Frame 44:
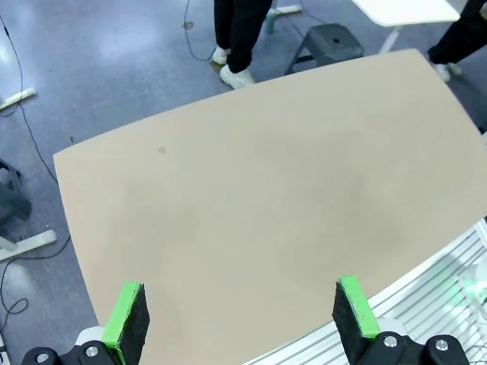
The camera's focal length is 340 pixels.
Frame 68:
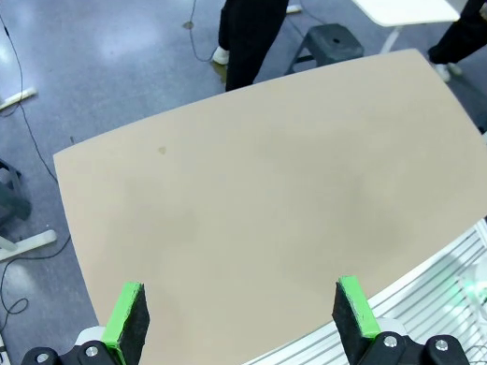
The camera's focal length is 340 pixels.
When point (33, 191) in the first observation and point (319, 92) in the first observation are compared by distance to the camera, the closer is point (319, 92) in the first observation.
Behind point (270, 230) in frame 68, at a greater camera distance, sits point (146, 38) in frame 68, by 55 inches.
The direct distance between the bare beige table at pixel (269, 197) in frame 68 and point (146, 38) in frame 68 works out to 73 inches.
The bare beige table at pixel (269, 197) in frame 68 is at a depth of 29 inches.
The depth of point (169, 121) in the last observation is 32 inches.
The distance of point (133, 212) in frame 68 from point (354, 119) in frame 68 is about 24 inches.
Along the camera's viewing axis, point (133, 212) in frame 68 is 28 inches out.
